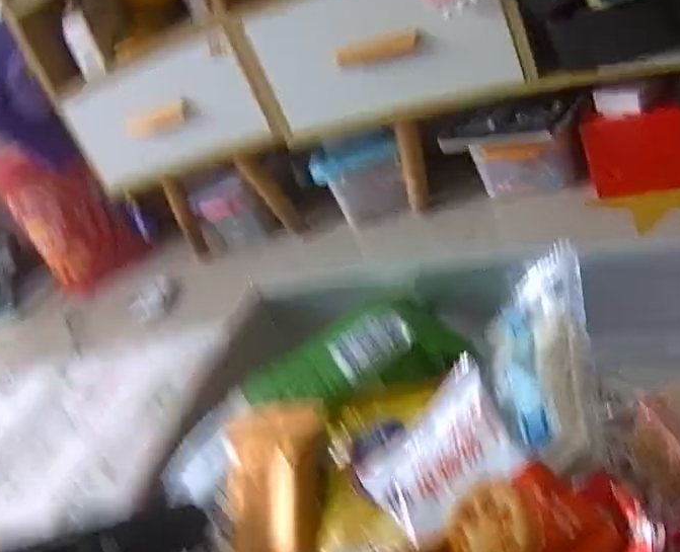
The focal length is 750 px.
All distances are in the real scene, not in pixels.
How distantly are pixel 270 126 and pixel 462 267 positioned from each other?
833 mm

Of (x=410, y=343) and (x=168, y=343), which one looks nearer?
(x=410, y=343)

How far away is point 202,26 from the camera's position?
1039 mm

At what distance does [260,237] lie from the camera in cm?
128.8

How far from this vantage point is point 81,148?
123.0 centimetres

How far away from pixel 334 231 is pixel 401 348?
37.05 inches

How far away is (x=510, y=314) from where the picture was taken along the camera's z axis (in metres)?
0.281

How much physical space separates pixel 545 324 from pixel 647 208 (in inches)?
29.30

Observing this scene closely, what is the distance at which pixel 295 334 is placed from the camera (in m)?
0.357

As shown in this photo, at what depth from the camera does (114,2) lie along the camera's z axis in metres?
1.173

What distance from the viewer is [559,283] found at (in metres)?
0.270

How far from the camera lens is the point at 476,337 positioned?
0.322 m

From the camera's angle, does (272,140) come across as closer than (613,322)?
No

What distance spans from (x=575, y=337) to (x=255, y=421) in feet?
0.367

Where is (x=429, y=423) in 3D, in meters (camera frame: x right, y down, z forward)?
(0.025, 0.042, 0.210)

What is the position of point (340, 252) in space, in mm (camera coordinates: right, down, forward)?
(-1, -35, 1146)

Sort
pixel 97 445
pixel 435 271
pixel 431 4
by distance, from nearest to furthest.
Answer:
pixel 435 271 < pixel 97 445 < pixel 431 4

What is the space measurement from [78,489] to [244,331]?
0.128 m

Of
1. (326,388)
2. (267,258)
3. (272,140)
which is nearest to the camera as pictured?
(326,388)

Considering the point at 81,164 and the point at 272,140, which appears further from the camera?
the point at 81,164

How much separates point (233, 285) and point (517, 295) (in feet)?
3.123

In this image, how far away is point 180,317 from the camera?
3.936 ft

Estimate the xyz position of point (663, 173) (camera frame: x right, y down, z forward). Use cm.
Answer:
(41.0, -14.8, 92.1)
